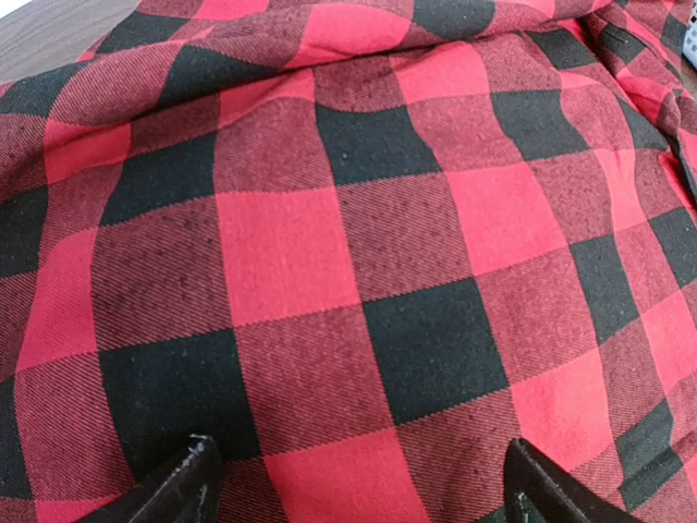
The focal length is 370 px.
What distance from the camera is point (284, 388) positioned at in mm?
101

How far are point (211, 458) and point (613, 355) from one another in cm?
14.8

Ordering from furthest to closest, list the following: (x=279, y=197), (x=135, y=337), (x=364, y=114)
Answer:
(x=364, y=114) → (x=279, y=197) → (x=135, y=337)

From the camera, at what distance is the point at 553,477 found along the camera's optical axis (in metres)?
0.067

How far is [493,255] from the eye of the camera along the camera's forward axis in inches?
4.87

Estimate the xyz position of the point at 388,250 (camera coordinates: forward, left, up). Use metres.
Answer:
(0.121, -0.010, 0.007)

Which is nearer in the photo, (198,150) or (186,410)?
(186,410)

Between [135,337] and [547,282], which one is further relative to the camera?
[547,282]

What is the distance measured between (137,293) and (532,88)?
0.182m

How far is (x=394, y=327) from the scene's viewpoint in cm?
11.2

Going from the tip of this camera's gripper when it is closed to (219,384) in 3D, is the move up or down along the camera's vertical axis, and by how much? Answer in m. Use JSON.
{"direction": "up", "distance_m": 0.022}

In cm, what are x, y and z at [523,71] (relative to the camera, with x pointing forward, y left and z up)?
(14.6, -8.0, 9.7)

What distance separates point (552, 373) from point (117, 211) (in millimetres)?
159

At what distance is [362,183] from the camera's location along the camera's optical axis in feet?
0.412

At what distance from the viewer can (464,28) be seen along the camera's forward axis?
140 mm

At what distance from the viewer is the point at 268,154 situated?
0.385ft

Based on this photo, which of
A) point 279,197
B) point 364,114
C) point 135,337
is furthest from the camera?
point 364,114

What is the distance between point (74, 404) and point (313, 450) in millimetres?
72

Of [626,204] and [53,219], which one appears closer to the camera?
[53,219]

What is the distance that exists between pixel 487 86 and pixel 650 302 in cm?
12.5

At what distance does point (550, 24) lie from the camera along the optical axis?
0.191m

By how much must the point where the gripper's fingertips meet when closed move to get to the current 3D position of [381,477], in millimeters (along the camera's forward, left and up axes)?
(4, -6, -8)

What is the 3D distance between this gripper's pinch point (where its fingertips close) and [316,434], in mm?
15

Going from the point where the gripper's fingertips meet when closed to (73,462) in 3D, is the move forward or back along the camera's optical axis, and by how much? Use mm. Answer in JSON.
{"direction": "back", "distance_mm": 20}

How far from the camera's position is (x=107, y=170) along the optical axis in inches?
4.50

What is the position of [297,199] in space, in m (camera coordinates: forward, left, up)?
(0.117, 0.020, 0.024)

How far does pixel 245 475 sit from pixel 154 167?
0.107 meters
